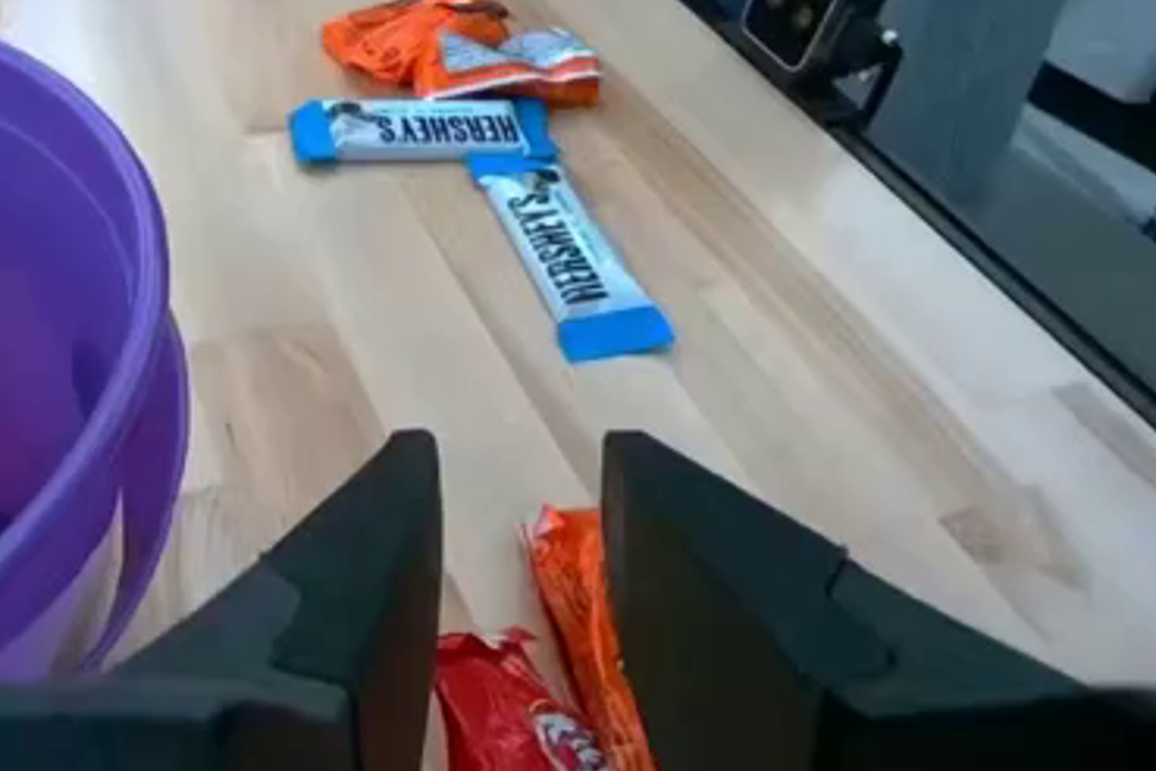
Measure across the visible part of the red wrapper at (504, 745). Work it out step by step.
Physical size ~ 2.8 cm
Endpoints: (449, 754), (589, 732)
Apparent size = sqrt((589 - 449)**2 + (754 - 732)**2) = 142 px
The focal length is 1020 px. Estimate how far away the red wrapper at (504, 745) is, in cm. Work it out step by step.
Depth = focal length * physical size / apparent size = 1020 * 2.8 / 142 = 20.1 cm
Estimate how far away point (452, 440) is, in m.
0.269
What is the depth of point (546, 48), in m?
0.393
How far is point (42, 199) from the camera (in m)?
0.168
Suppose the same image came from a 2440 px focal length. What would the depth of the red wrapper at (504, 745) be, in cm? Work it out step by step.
Depth = focal length * physical size / apparent size = 2440 * 2.8 / 142 = 48.1 cm
